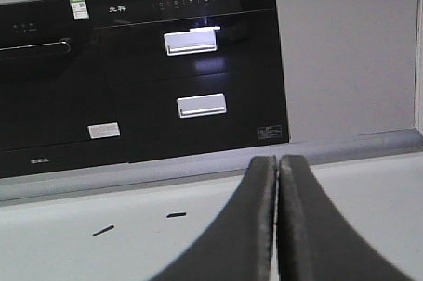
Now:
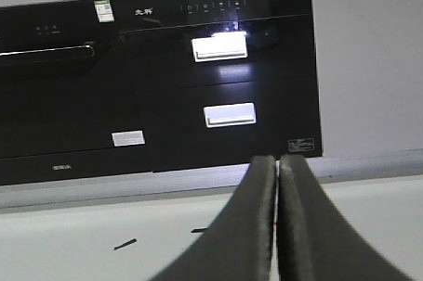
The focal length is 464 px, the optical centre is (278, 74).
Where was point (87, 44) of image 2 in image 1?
[63, 41]
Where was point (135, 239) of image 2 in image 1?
[113, 226]
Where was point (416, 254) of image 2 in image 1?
[374, 226]
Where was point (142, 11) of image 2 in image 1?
[116, 8]
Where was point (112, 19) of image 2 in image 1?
[87, 16]
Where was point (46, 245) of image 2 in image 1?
[27, 234]
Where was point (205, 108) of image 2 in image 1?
[178, 100]
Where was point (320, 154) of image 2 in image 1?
[287, 140]
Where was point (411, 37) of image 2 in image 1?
[367, 29]
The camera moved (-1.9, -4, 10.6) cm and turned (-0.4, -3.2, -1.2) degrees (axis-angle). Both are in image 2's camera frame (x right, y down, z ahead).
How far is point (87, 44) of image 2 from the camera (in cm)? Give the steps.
Match in image 1: (63, 41)
Lens distortion: small
Corrected for the turn = (63, 41) rotated by (0.4, 3.2, 1.2) degrees = (94, 34)
Shift in y = 34 - 44 = -10 px
Pixels from centre = 34 - 74 = -40 px
Depth = (focal length · move down - pixels from centre · move ahead) / shift = (464 · (-4) - (-40) · 10.6) / (-10) = (-1856 - (-424)) / (-10) = -1432 / (-10) = 143.2 cm
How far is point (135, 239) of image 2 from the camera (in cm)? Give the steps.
Match in image 1: (113, 226)
Lens distortion: small
Corrected for the turn = (113, 226) rotated by (0.4, 3.2, 1.2) degrees = (139, 217)
Shift in y = 217 - 239 = -22 px
Pixels from centre = 217 - 74 = 143 px
Depth = (focal length · move down - pixels from centre · move ahead) / shift = (464 · (-4) - 143 · 10.6) / (-22) = (-1856 - 1515.8) / (-22) = -3371.8 / (-22) = 153.3 cm
